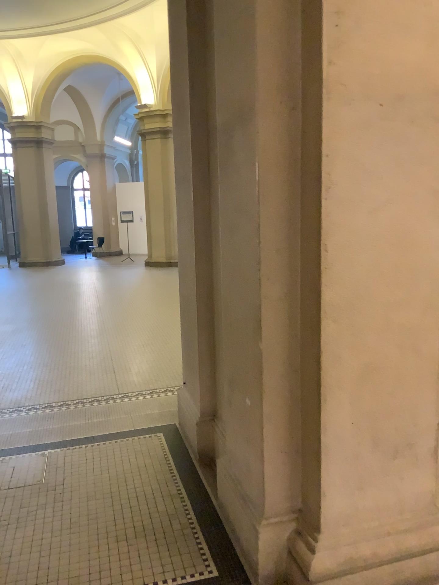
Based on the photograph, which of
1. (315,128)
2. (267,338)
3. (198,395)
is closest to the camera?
(315,128)

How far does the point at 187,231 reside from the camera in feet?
9.59

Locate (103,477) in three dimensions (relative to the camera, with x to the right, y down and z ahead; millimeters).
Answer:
(-683, 1132, 2871)

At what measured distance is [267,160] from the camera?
1.84 meters

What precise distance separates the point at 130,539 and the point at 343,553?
3.32ft

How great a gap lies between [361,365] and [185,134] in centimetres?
178

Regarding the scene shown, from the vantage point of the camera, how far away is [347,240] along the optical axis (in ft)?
5.86

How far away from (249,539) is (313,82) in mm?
1875

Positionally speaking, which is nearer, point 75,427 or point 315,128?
point 315,128

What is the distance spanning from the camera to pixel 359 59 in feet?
5.58

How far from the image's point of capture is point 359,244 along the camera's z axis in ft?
5.91

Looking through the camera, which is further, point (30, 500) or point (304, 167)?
point (30, 500)

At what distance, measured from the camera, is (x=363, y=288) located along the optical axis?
6.01ft

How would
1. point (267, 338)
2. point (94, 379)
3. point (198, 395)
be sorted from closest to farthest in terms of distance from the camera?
point (267, 338) < point (198, 395) < point (94, 379)

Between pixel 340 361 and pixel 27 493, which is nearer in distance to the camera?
pixel 340 361

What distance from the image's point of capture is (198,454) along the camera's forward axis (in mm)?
3059

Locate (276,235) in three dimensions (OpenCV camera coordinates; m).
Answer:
(0.23, -0.20, 1.89)

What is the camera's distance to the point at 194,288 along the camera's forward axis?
2.96 metres

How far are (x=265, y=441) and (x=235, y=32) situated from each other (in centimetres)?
168

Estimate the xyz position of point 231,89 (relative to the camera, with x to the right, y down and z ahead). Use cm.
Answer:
(5, -84, 207)

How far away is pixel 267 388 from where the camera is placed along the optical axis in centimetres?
199

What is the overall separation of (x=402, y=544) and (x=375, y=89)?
5.83ft

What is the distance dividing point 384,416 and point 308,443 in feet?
1.07
